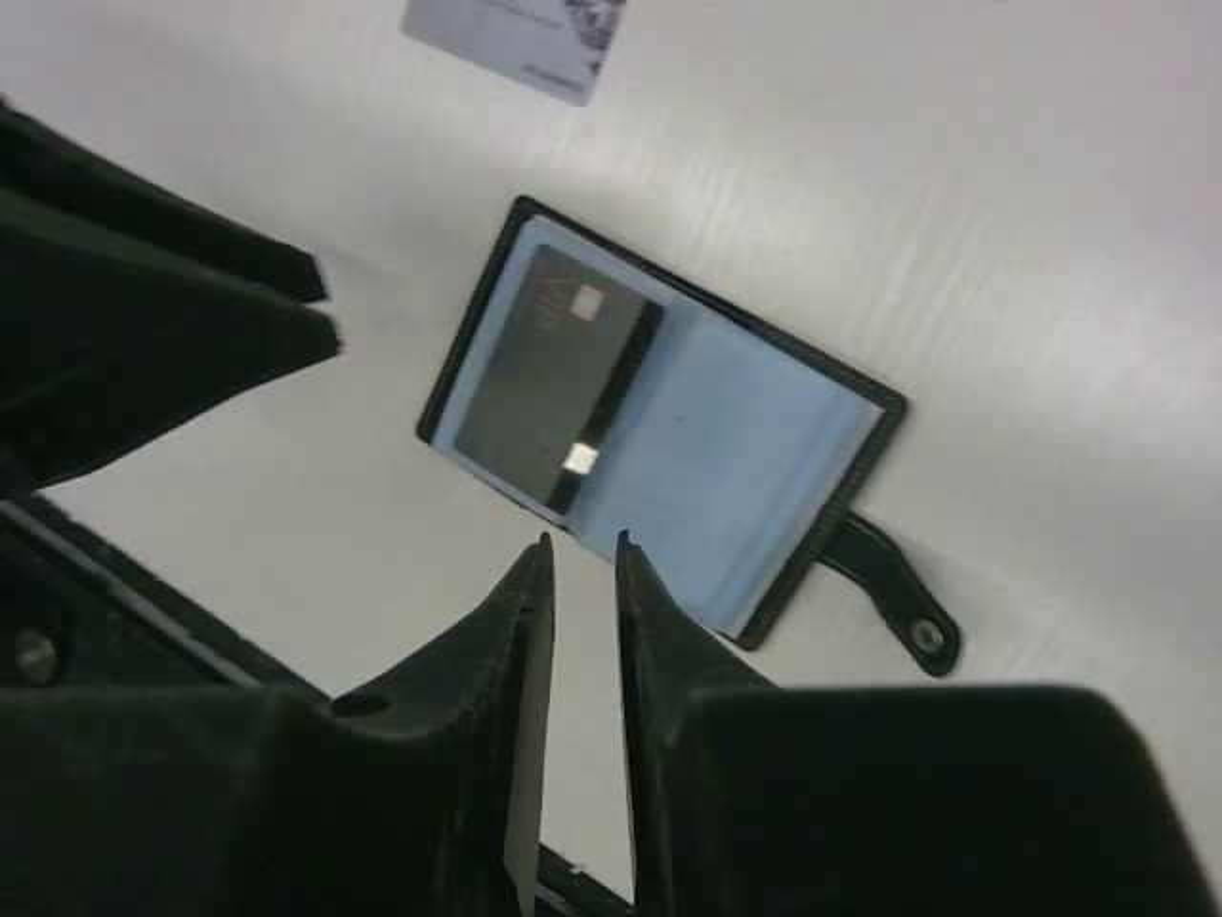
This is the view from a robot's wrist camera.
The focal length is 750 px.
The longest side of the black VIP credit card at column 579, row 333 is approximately 85 mm.
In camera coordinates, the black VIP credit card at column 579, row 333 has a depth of 266 mm.
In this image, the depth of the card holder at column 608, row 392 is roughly 265 mm.
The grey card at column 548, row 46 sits 264 mm from the camera.
